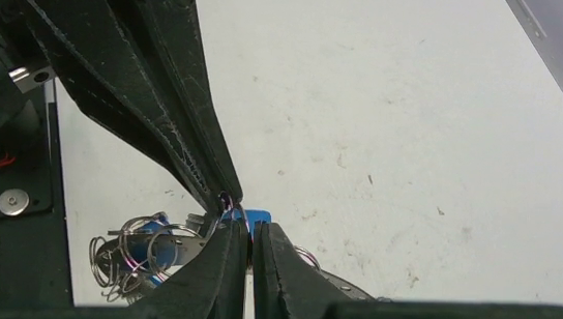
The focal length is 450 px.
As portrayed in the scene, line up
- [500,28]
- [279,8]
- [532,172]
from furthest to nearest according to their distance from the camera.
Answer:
[500,28] → [279,8] → [532,172]

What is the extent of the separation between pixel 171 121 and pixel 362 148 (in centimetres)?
44.2

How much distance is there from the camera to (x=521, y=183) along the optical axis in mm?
593

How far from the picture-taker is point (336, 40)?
647mm

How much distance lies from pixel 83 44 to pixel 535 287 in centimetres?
56.1

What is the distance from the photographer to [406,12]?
27.73 inches

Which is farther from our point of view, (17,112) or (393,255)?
(393,255)

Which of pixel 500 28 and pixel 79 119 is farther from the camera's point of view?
pixel 500 28

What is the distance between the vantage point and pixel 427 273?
1.658 feet

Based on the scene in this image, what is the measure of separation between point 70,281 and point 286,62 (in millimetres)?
376

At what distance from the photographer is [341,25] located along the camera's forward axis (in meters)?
0.663

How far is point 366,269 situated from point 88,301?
0.948ft

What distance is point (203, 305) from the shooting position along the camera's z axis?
7.6 centimetres

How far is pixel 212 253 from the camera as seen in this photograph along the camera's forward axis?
4.24 inches

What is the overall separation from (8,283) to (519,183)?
60.0 centimetres

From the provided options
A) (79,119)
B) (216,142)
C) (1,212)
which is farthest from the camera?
(79,119)

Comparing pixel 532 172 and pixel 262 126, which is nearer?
pixel 262 126

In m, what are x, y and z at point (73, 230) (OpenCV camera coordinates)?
(-0.213, 0.073, 0.447)

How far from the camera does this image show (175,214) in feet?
1.567

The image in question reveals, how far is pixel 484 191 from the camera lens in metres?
0.576

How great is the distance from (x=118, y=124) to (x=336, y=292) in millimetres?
124

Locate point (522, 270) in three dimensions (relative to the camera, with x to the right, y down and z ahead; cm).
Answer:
(28.1, 13.0, 53.3)

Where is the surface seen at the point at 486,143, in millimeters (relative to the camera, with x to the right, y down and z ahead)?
(274, -21, 613)
